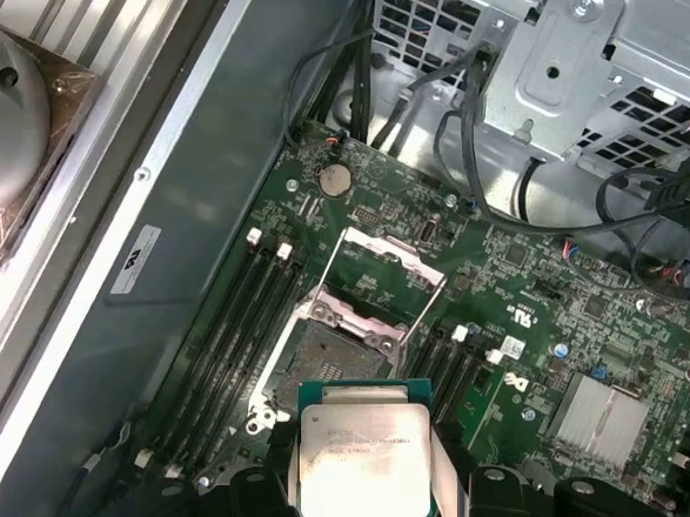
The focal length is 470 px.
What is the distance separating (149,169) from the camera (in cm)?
14.7

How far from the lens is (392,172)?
298 millimetres

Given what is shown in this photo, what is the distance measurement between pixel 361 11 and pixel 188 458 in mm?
301

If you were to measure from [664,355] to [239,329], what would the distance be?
10.42 inches

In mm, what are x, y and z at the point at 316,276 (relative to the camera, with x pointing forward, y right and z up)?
(293, -18, -11)

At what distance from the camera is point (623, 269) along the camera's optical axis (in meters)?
0.304

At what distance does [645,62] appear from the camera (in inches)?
8.65

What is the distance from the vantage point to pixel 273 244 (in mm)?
279

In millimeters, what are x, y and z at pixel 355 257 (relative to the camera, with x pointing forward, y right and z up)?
(294, 7, 0)

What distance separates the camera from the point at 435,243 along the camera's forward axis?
294mm

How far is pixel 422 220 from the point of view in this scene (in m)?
0.295

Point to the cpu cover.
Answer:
(368,242)

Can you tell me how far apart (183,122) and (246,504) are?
0.112 meters

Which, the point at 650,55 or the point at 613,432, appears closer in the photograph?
the point at 650,55

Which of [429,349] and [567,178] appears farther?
[567,178]

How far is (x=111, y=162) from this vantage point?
0.146 m

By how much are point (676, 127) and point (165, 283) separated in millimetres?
272

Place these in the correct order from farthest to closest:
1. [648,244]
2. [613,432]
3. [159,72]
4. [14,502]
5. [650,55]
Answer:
[648,244] > [613,432] > [650,55] > [14,502] > [159,72]
